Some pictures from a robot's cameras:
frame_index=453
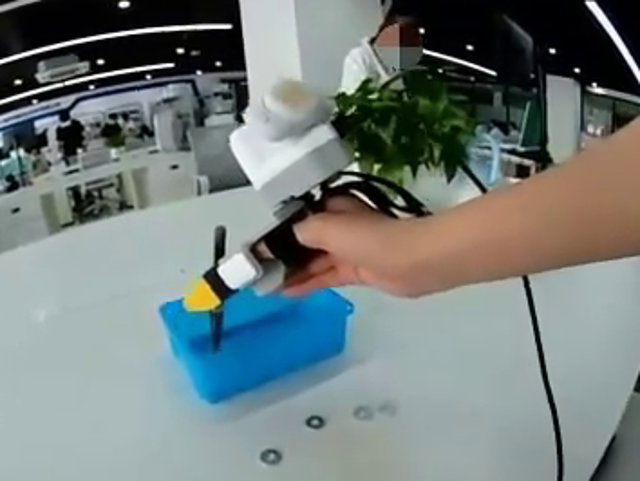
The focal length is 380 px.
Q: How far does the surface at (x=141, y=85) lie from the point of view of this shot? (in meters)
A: 4.76 meters.
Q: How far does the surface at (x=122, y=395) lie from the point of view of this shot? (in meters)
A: 0.31 meters.
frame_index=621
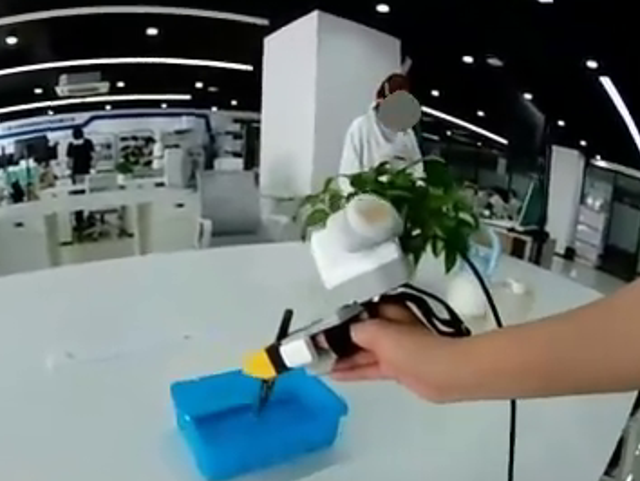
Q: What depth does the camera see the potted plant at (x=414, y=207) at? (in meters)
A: 0.75 meters.
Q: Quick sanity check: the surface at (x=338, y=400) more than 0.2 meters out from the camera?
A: Yes.
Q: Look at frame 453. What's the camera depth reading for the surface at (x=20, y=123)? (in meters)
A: 3.81 meters.
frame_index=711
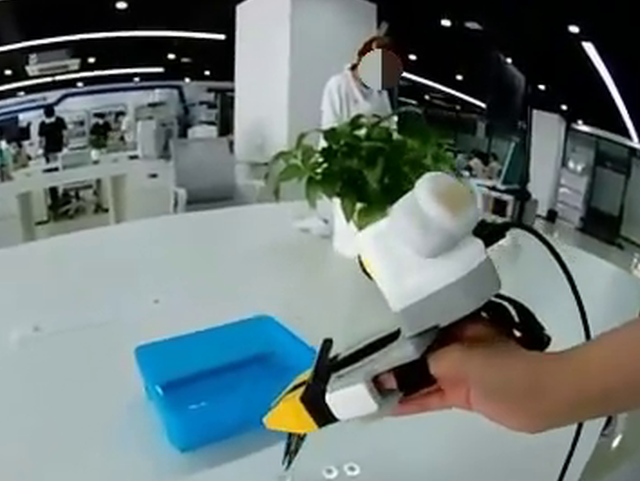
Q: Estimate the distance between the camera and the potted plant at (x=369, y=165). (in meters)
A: 0.71 meters.
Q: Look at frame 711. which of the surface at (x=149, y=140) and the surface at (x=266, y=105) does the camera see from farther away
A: The surface at (x=266, y=105).
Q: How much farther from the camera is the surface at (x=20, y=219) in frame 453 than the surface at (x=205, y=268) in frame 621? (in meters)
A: 0.90 meters.
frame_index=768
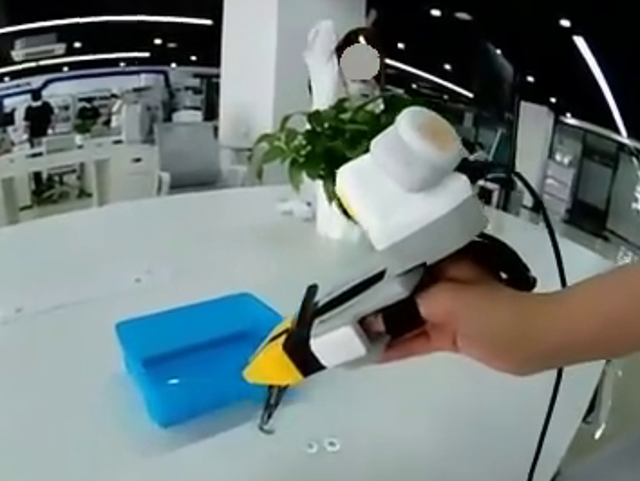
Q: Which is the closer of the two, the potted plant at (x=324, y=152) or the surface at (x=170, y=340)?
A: The surface at (x=170, y=340).
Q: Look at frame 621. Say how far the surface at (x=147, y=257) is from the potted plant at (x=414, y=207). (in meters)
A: 0.75 meters.
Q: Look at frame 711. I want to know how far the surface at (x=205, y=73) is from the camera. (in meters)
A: 5.10 meters.
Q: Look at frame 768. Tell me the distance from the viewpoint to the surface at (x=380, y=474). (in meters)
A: 0.28 meters.
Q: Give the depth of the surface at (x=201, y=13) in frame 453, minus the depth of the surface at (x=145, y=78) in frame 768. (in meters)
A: -0.69 meters.
